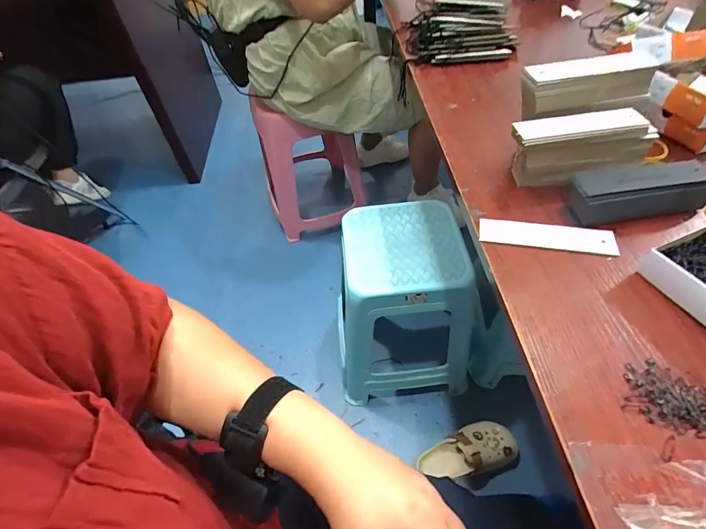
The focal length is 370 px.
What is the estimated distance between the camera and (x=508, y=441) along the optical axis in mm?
870

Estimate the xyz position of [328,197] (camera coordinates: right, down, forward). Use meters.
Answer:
(-0.107, -0.297, 1.628)

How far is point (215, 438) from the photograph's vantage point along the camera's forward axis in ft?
1.004

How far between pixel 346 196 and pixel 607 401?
139.6 cm

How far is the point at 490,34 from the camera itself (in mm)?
642

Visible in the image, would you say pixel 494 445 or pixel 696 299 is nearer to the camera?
pixel 696 299

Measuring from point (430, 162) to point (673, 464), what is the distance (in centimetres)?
115.4

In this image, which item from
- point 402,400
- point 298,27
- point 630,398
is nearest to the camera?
point 630,398

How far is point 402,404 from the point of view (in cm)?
99.8

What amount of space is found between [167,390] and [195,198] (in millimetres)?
1522

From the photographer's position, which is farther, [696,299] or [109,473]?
[696,299]

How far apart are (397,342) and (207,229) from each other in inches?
39.13

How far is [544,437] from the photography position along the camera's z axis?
35.82 inches

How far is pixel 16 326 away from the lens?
0.178 meters

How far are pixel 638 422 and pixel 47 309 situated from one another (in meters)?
0.374

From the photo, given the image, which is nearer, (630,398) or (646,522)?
(646,522)

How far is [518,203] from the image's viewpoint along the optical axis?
40.5 cm

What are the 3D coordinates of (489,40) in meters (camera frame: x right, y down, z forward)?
(0.235, -0.387, 0.637)

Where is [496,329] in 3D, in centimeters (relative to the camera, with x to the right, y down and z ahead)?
(35.8, 16.2, 92.3)

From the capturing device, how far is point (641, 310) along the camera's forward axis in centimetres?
31.2

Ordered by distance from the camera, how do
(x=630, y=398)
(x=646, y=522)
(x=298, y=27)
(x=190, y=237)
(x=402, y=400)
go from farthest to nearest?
(x=190, y=237), (x=402, y=400), (x=298, y=27), (x=630, y=398), (x=646, y=522)

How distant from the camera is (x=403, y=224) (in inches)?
31.00

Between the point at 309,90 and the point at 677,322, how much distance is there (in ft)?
2.981
